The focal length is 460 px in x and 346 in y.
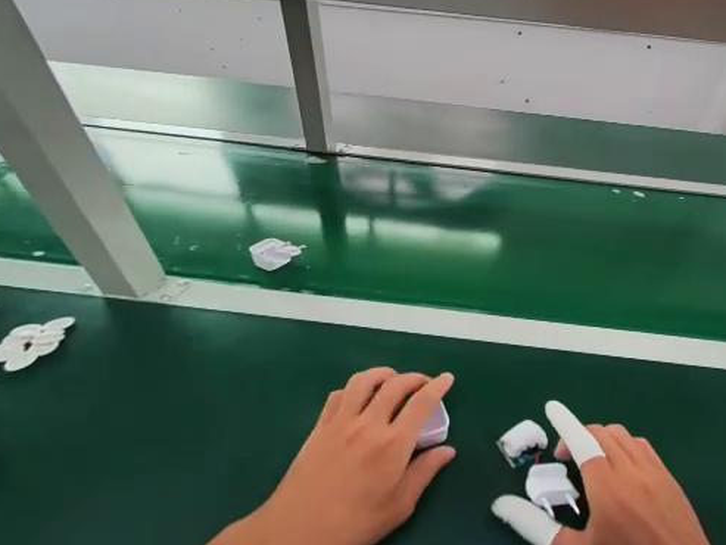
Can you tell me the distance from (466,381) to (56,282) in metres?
0.472

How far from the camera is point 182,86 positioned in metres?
1.541

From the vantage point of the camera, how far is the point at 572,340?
0.442 metres

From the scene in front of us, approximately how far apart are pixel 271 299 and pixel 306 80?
47.5 cm

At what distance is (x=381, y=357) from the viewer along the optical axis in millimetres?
492

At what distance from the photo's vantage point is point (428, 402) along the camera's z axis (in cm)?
39.8

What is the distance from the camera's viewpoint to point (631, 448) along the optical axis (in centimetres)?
34.0

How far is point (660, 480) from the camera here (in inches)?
12.77

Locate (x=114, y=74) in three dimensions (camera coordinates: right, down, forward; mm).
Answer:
(-679, -732, 1429)

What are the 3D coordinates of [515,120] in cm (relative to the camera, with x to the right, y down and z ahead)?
(59.2, -79.6, 171.4)

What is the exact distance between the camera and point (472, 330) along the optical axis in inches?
19.55

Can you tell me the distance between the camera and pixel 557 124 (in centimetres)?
170.5

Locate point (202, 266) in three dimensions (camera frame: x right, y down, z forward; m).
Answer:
(-0.179, -0.018, 0.649)

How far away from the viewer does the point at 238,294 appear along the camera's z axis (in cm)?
59.3
